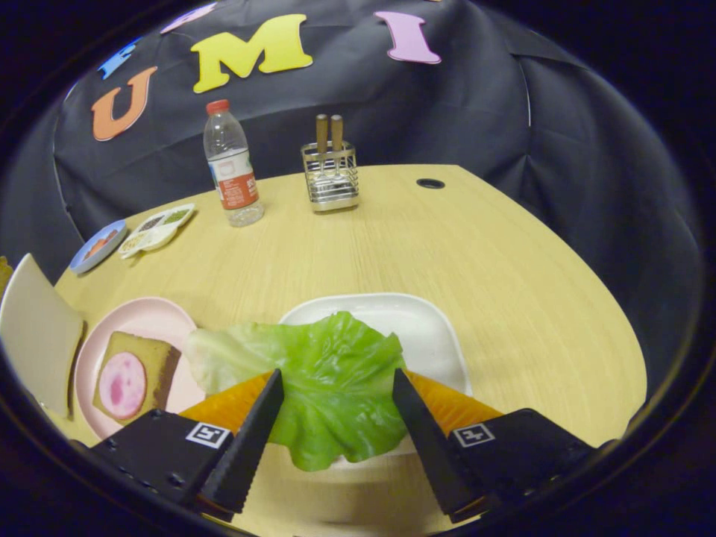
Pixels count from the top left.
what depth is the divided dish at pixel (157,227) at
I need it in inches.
13.8 inches.
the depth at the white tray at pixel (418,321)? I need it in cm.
19.1 centimeters.
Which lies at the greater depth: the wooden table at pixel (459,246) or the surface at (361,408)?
The wooden table at pixel (459,246).
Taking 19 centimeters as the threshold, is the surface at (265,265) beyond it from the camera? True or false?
True.
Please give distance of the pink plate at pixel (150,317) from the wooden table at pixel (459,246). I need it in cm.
37.7 centimeters.
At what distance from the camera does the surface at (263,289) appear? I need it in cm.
23.3 centimeters.
